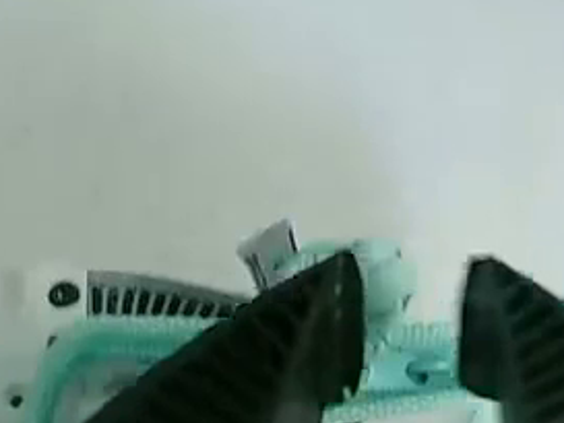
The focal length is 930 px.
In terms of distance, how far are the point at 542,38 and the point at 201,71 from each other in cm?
16.4

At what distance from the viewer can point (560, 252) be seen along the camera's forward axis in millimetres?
400

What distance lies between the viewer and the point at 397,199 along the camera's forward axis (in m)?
0.401

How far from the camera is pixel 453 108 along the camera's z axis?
41.8 cm

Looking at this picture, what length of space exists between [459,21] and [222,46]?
0.114 metres

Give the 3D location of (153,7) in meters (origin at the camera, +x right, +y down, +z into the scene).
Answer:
(-0.056, -0.091, 0.419)

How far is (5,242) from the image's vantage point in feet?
1.237

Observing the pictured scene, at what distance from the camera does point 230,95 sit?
40.9 centimetres

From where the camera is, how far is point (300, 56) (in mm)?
419

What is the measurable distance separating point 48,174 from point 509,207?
7.58 inches

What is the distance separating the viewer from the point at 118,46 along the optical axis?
41.1cm

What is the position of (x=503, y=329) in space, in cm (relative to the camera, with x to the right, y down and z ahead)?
(2.7, 1.5, 11.3)

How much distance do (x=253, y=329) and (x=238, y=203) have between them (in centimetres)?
28.0

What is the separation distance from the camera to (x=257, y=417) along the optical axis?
99mm

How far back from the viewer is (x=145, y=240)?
0.383 metres

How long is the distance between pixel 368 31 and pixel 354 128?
51mm

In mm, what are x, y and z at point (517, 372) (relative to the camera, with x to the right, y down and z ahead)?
(27, 18, 105)

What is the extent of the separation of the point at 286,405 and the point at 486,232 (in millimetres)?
308
